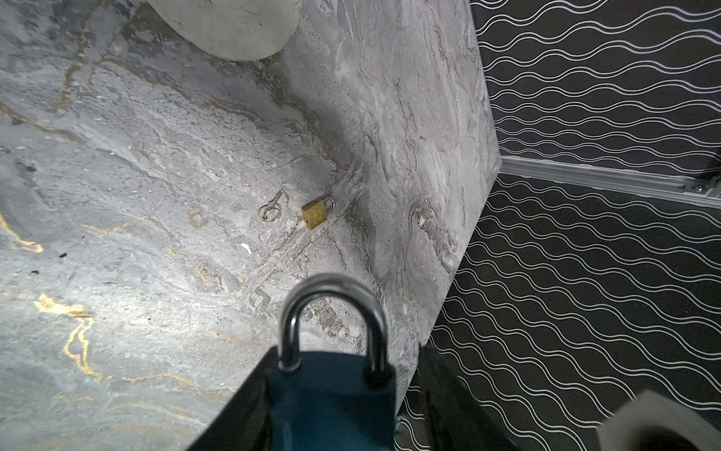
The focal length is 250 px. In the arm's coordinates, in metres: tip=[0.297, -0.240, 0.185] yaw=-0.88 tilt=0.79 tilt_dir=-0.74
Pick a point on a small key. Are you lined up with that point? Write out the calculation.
Small key: at (269, 213)
Going straight down, the gripper lands at: (200, 220)
Gap right in the picture: about 0.058 m
Gap up in the picture: about -0.010 m (as if seen from straight overhead; perspective puts the point's pixel above the landing spot)
Picture right, in the arm's axes = (cos(yaw), sin(yaw)) = (cos(-0.88), sin(-0.88)) = (0.637, -0.771)
Picture up, in the arm's axes = (-sin(yaw), cos(yaw)) = (0.771, 0.637)
Move = gap right * picture right + gap up * picture up = 0.058 * (0.637, -0.771) + (-0.010) * (0.771, 0.637) = (0.029, -0.051) m
New position = tip + move = (0.297, -0.240) + (0.029, -0.051) = (0.326, -0.291) m
Length of the move = sqrt(0.029^2 + (-0.051)^2) = 0.059 m
Lined up (within 0.02 m)? 0.059 >= 0.02, so no
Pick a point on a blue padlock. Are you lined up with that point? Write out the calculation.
Blue padlock: at (309, 420)
Going straight down, the gripper lands at: (200, 220)
Gap right in the picture: about -0.026 m (as if seen from straight overhead; perspective puts the point's pixel right of the landing spot)
Gap up in the picture: about 0.006 m (as if seen from straight overhead; perspective puts the point's pixel below the landing spot)
Picture right, in the arm's axes = (cos(yaw), sin(yaw)) = (cos(-0.88), sin(-0.88)) = (0.637, -0.771)
Picture up, in the arm's axes = (-sin(yaw), cos(yaw)) = (0.771, 0.637)
Move = gap right * picture right + gap up * picture up = -0.026 * (0.637, -0.771) + 0.006 * (0.771, 0.637) = (-0.012, 0.024) m
New position = tip + move = (0.297, -0.240) + (-0.012, 0.024) = (0.285, -0.216) m
Length of the move = sqrt((-0.012)^2 + 0.024^2) = 0.027 m
Lined up (within 0.02 m)? 0.027 >= 0.02, so no
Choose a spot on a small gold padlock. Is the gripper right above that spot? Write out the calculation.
Small gold padlock: at (316, 212)
Going straight down, the gripper lands at: (200, 220)
Gap right in the picture: about 0.108 m
Gap up in the picture: about -0.019 m (as if seen from straight overhead; perspective puts the point's pixel above the landing spot)
Picture right, in the arm's axes = (cos(yaw), sin(yaw)) = (cos(-0.88), sin(-0.88)) = (0.637, -0.771)
Picture up, in the arm's axes = (-sin(yaw), cos(yaw)) = (0.771, 0.637)
Move = gap right * picture right + gap up * picture up = 0.108 * (0.637, -0.771) + (-0.019) * (0.771, 0.637) = (0.054, -0.095) m
New position = tip + move = (0.297, -0.240) + (0.054, -0.095) = (0.351, -0.335) m
Length of the move = sqrt(0.054^2 + (-0.095)^2) = 0.109 m
Lined up (within 0.02 m)? 0.109 >= 0.02, so no
